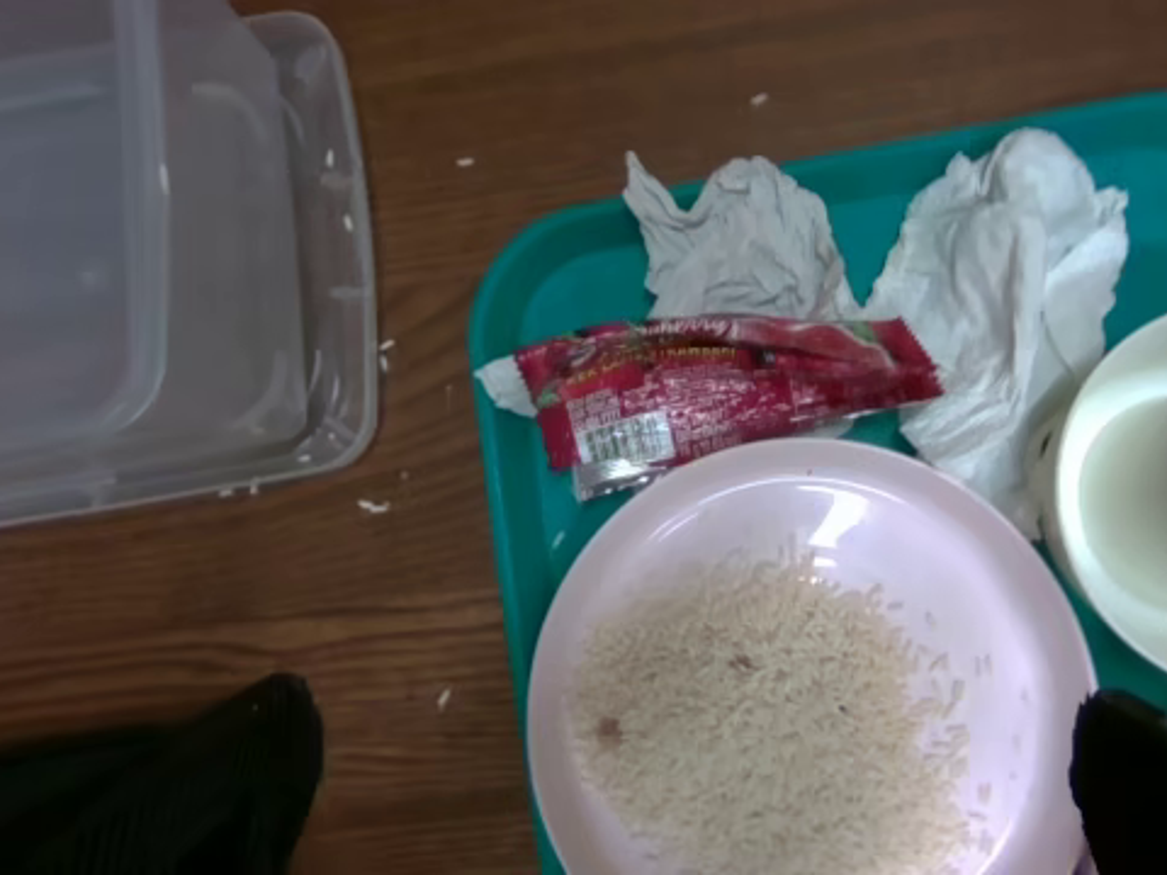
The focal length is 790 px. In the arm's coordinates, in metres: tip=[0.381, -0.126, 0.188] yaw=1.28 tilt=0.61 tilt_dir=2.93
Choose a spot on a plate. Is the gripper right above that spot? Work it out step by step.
Plate: pixel (895, 531)
Spot straight below the gripper: (726, 617)
Error right in the picture ≈ 0.059 m
Error up in the picture ≈ 0.030 m
Picture right, in the arm's axes = (cos(yaw), sin(yaw)) = (cos(1.28), sin(1.28)) = (0.287, 0.958)
Picture up, in the arm's axes = (-sin(yaw), cos(yaw)) = (-0.958, 0.287)
Move = error right × picture right + error up × picture up = 0.059 × (0.287, 0.958) + 0.030 × (-0.958, 0.287) = (-0.012, 0.065) m
Goal = tip + move = (0.381, -0.126) + (-0.012, 0.065) = (0.369, -0.061) m
Distance to move = √((-0.012)² + 0.065²) = 0.066 m
Lined up (within 0.02 m)? 0.066 ≥ 0.02, so no
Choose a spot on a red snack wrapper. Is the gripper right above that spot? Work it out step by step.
Red snack wrapper: pixel (662, 390)
Spot straight below the gripper: (726, 617)
Error right in the picture ≈ -0.022 m
Error up in the picture ≈ 0.077 m
Picture right, in the arm's axes = (cos(yaw), sin(yaw)) = (cos(1.28), sin(1.28)) = (0.287, 0.958)
Picture up, in the arm's axes = (-sin(yaw), cos(yaw)) = (-0.958, 0.287)
Move = error right × picture right + error up × picture up = -0.022 × (0.287, 0.958) + 0.077 × (-0.958, 0.287) = (-0.080, 0.001) m
Goal = tip + move = (0.381, -0.126) + (-0.080, 0.001) = (0.301, -0.125) m
Distance to move = √((-0.080)² + 0.001²) = 0.080 m
Lined up (within 0.02 m)? 0.080 ≥ 0.02, so no
